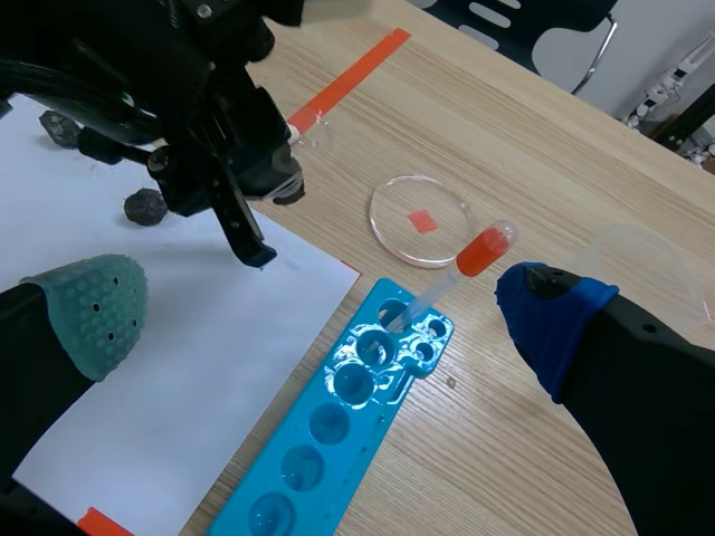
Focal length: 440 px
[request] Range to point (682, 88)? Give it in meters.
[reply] 1.540 meters
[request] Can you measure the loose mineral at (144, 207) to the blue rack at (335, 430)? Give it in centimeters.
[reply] 20.0 centimeters
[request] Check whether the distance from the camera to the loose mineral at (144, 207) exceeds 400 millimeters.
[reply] nope
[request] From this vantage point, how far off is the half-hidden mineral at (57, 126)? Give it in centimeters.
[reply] 30.4 centimeters
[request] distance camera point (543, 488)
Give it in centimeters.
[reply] 28.0 centimeters
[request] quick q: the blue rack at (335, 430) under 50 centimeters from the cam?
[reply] yep
